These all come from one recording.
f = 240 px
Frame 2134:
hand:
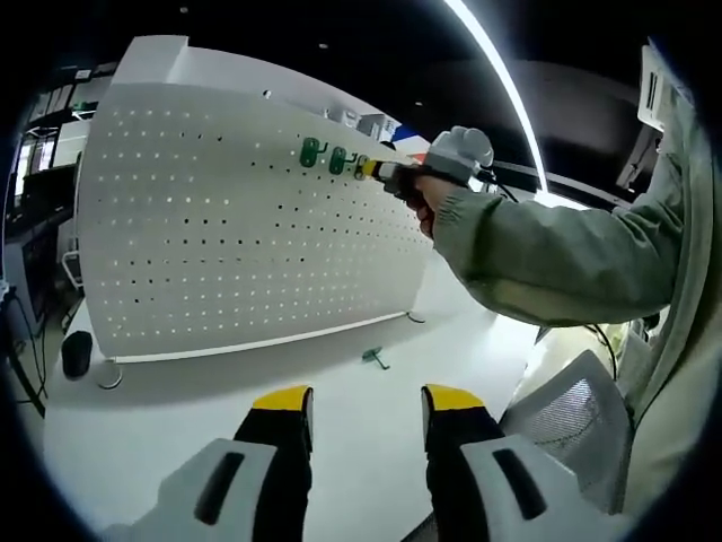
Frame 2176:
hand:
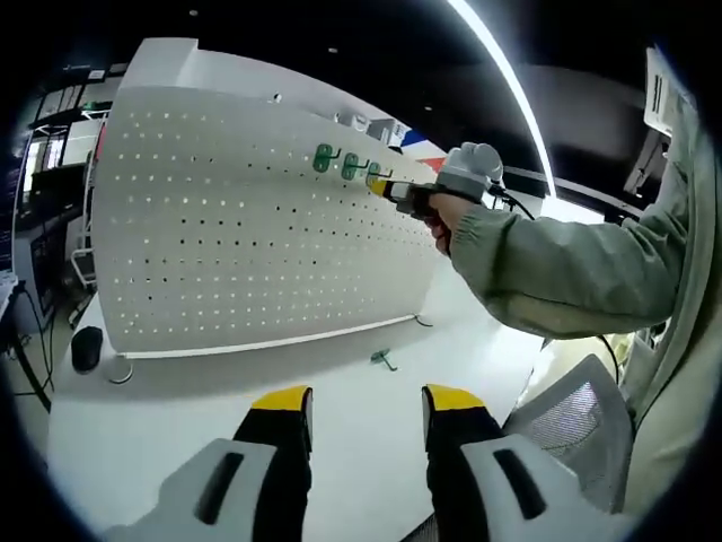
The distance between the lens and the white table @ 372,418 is 0.288 metres.
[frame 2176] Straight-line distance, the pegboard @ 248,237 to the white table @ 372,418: 0.298 metres.
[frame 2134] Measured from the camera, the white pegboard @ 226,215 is 0.257 metres away.
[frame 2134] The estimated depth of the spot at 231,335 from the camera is 0.322 metres.
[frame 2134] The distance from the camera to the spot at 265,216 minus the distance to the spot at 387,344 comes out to -0.182 metres.
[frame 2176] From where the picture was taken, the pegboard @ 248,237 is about 0.292 metres away.
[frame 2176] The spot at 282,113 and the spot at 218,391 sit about 0.378 metres from each other.
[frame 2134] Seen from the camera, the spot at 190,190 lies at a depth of 0.212 metres.
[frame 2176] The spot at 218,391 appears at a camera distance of 0.249 metres.
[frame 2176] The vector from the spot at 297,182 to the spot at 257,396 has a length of 0.298 metres.
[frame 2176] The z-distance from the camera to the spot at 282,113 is 0.247 metres.
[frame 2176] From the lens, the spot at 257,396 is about 0.267 metres away.
